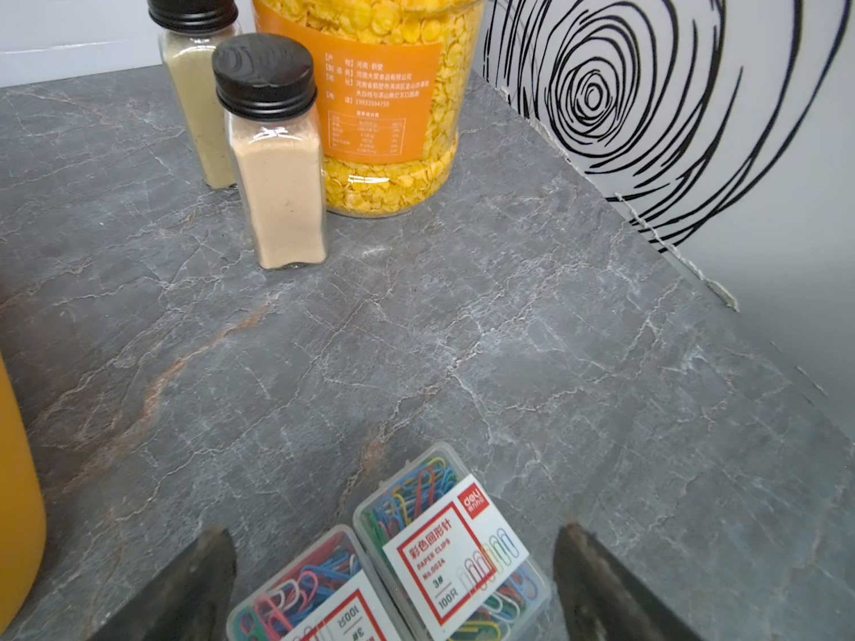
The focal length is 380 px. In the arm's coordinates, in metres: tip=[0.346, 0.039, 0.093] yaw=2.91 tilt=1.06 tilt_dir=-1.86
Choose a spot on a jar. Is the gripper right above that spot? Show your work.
Jar: pixel (389, 39)
Where the gripper would land: (380, 564)
Gap right in the image: about -0.007 m, after correcting for the viewing angle (in raw pixels, the point is right of the landing spot)
Gap up in the image: about 0.191 m
Image right, in the arm's axes = (cos(yaw), sin(yaw)) = (cos(2.91), sin(2.91)) = (-0.973, 0.230)
Image up, in the arm's axes = (-sin(yaw), cos(yaw)) = (-0.230, -0.973)
Move = gap right * image right + gap up * image up = -0.007 * (-0.973, 0.230) + 0.191 * (-0.230, -0.973) = (-0.037, -0.187) m
Target = tip + move = (0.346, 0.039) + (-0.037, -0.187) = (0.309, -0.148) m
Distance to move = sqrt((-0.037)^2 + (-0.187)^2) = 0.191 m
Lined up (within 0.02 m)? 0.191 >= 0.02, so no
